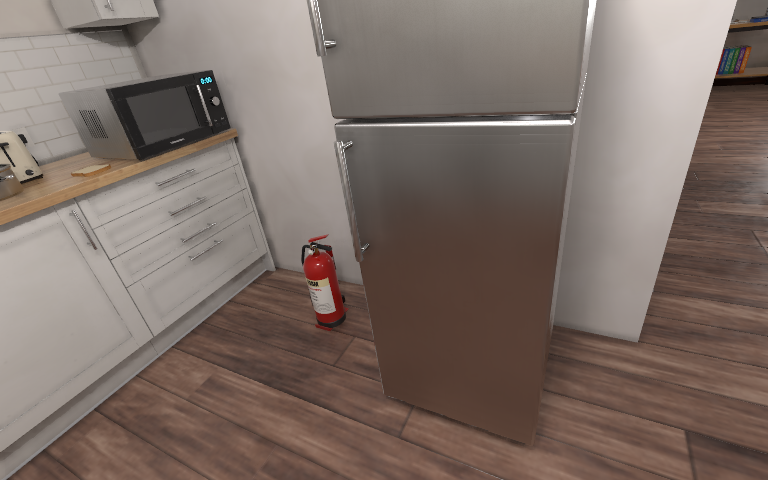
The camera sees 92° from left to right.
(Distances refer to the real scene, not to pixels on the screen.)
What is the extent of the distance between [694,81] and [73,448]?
8.182 feet

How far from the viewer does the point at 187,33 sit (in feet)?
5.995

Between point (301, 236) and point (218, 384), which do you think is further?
point (301, 236)

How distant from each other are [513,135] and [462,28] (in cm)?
22.6

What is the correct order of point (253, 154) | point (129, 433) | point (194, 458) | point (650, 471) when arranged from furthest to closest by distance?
point (253, 154) > point (129, 433) > point (194, 458) > point (650, 471)

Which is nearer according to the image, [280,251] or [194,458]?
[194,458]

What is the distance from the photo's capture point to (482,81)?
73.2 cm

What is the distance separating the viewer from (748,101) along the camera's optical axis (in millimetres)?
4407

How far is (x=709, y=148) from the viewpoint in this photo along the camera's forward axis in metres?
3.301

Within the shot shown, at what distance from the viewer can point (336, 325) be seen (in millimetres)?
1865

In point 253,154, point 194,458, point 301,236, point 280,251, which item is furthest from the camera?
point 280,251

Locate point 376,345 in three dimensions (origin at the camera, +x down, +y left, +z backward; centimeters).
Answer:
(37.0, 2.6, -130.6)

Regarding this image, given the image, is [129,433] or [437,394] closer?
[437,394]

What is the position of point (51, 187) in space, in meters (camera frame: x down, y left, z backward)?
(-0.194, 1.226, -1.374)

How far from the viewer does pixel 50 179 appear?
4.861ft

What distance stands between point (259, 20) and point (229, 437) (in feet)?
5.620

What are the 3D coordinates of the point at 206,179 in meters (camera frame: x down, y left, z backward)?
(-0.306, 0.897, -1.883)

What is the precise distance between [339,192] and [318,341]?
0.743m

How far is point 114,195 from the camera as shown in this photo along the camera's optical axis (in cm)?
152.5

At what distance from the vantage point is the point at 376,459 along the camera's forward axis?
1271 millimetres

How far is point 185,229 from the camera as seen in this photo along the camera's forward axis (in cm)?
182.4

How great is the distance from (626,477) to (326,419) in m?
1.002

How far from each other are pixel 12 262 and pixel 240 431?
985mm
